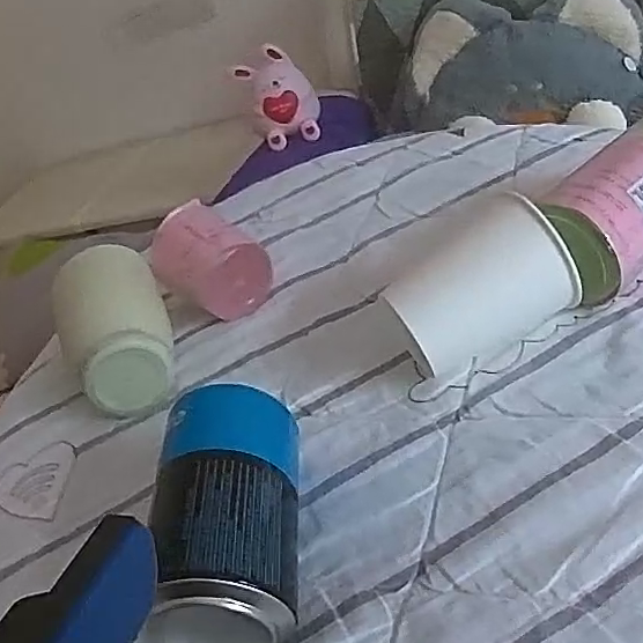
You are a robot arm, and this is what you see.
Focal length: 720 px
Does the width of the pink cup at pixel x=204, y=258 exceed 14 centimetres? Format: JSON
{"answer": false}
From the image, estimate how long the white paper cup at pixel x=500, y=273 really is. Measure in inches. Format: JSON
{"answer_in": 3.5}
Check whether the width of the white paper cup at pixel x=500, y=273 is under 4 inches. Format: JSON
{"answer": true}
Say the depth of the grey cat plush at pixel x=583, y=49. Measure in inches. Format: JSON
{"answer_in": 37.3}
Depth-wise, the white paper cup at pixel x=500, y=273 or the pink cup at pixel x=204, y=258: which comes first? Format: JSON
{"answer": "white paper cup"}
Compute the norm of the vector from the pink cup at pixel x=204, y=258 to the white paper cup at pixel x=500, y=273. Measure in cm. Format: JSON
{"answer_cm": 20.0}
